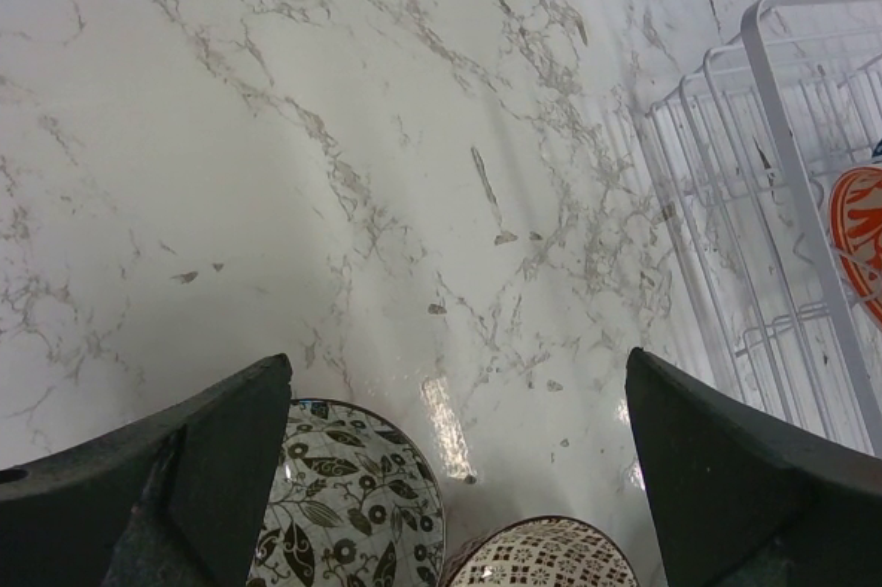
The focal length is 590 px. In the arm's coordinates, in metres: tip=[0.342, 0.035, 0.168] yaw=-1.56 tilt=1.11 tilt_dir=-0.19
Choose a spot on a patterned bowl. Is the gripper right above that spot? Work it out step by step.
Patterned bowl: at (549, 583)
Spot straight below the gripper: (344, 387)
Gap right in the picture ~ 0.080 m
Gap up in the picture ~ -0.087 m
Picture right, in the arm's axes = (cos(yaw), sin(yaw)) = (cos(-1.56), sin(-1.56)) = (0.011, -1.000)
Picture up, in the arm's axes = (-sin(yaw), cos(yaw)) = (1.000, 0.011)
Move = gap right * picture right + gap up * picture up = 0.080 * (0.011, -1.000) + (-0.087) * (1.000, 0.011) = (-0.086, -0.081) m
New position = tip + move = (0.342, 0.035) + (-0.086, -0.081) = (0.256, -0.046) m
Length of the move = sqrt((-0.086)**2 + (-0.081)**2) = 0.118 m
Lined up (within 0.02 m)? 0.118 >= 0.02, so no
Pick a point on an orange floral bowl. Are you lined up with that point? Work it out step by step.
Orange floral bowl: at (879, 203)
Spot straight below the gripper: (344, 387)
Gap right in the picture ~ 0.249 m
Gap up in the picture ~ 0.089 m
Picture right, in the arm's axes = (cos(yaw), sin(yaw)) = (cos(-1.56), sin(-1.56)) = (0.011, -1.000)
Picture up, in the arm's axes = (-sin(yaw), cos(yaw)) = (1.000, 0.011)
Move = gap right * picture right + gap up * picture up = 0.249 * (0.011, -1.000) + 0.089 * (1.000, 0.011) = (0.092, -0.248) m
New position = tip + move = (0.342, 0.035) + (0.092, -0.248) = (0.434, -0.213) m
Length of the move = sqrt(0.092**2 + (-0.248)**2) = 0.265 m
Lined up (within 0.02 m)? 0.265 >= 0.02, so no
